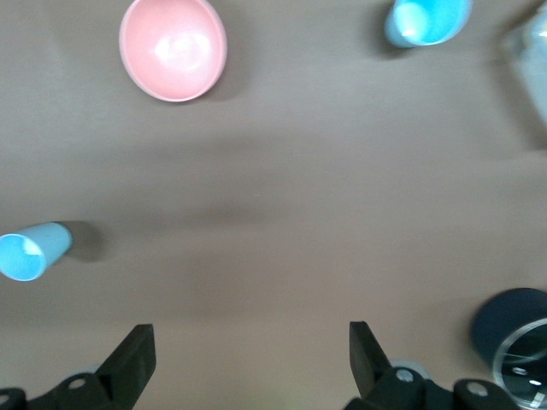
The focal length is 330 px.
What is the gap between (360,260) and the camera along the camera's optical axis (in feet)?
1.80

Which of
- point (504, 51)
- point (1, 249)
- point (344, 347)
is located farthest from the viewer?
point (344, 347)

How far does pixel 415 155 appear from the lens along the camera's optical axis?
49.4 cm

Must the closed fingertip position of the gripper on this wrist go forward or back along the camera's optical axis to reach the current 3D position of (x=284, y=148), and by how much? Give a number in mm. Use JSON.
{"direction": "forward", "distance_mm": 337}

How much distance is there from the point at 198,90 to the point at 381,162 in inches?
11.25

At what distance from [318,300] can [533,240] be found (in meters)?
0.36

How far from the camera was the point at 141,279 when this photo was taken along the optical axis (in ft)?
1.91

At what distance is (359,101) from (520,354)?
1.632 ft

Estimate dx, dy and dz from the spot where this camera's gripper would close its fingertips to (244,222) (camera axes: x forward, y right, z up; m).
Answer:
(0.376, -0.041, 0.033)

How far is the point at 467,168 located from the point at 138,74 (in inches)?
19.32

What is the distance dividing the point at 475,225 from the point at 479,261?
6.6cm

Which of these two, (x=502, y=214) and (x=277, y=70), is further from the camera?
(x=502, y=214)

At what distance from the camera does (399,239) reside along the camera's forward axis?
0.53m

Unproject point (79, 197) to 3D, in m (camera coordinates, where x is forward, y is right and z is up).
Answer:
(0.543, -0.325, 0.014)

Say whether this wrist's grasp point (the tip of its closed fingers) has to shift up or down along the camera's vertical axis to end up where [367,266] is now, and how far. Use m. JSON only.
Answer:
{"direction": "down", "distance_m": 0.041}

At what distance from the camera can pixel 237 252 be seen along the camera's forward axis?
0.56 metres

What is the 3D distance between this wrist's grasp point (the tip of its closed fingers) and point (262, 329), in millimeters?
465

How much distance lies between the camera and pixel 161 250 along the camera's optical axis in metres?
0.56

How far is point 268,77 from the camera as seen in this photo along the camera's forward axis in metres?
0.47

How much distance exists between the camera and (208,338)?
0.61 m

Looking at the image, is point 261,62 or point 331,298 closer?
point 261,62

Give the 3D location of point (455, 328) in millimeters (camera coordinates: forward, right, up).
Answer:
(578, 317, -216)

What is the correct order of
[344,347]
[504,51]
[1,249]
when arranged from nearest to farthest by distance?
[504,51] → [1,249] → [344,347]

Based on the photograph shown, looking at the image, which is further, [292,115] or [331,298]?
[331,298]

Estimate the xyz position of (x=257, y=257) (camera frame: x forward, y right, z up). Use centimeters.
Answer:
(55.7, -3.0, -8.6)

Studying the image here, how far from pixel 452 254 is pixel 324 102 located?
0.32 metres

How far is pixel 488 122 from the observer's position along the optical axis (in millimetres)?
475
